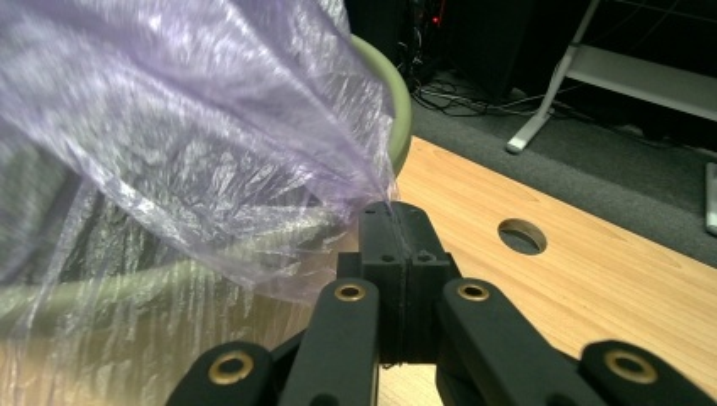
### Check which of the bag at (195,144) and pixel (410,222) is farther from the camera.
bag at (195,144)

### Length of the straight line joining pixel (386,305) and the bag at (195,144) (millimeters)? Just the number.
110

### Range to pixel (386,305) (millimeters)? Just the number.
80

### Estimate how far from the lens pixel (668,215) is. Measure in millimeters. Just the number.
1402

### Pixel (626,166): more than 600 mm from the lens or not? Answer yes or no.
yes

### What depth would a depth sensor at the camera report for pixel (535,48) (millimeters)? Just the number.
1641

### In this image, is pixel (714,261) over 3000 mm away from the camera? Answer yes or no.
no

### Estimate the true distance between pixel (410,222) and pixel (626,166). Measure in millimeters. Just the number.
1917

